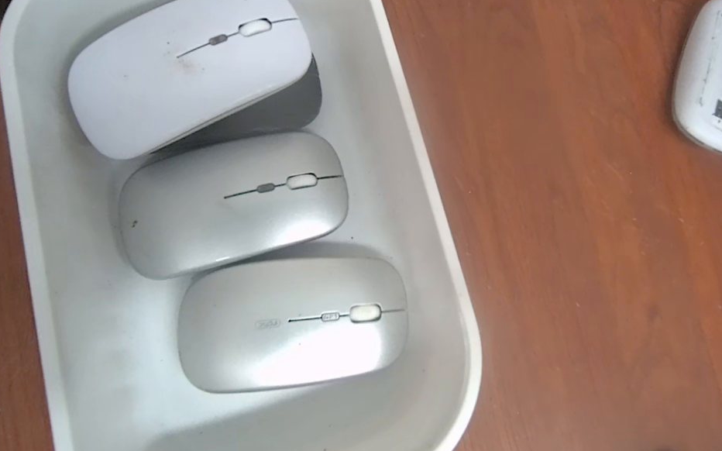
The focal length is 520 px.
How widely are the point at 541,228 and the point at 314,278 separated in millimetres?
142

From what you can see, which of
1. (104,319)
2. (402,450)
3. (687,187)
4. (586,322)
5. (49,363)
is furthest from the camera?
(687,187)

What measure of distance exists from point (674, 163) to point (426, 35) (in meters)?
0.186

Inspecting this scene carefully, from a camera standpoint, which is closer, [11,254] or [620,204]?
[11,254]

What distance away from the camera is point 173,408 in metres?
0.273

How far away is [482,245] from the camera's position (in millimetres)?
304

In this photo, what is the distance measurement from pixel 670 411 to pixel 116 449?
0.954ft

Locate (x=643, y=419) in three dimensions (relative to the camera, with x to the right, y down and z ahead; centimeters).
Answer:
(16.6, 10.6, 29.7)

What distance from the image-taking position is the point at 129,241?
267 mm

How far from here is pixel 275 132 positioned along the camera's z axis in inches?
11.08

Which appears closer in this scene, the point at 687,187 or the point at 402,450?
the point at 402,450

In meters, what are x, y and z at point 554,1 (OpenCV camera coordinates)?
(0.135, -0.146, 0.337)

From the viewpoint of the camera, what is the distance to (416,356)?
11.06 inches

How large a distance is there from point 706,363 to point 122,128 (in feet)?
1.143

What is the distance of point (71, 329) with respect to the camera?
22.6 cm

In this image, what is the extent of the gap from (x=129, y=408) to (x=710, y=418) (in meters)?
0.320

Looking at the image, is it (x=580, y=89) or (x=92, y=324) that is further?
(x=580, y=89)

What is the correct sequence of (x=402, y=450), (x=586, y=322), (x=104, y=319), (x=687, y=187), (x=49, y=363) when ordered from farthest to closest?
(x=687, y=187)
(x=586, y=322)
(x=104, y=319)
(x=402, y=450)
(x=49, y=363)

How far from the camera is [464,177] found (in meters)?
0.309

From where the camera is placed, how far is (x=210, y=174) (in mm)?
267

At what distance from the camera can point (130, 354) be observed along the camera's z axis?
0.271 meters

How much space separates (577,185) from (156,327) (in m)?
0.250

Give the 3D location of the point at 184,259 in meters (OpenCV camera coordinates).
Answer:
(-0.082, 0.014, 0.263)
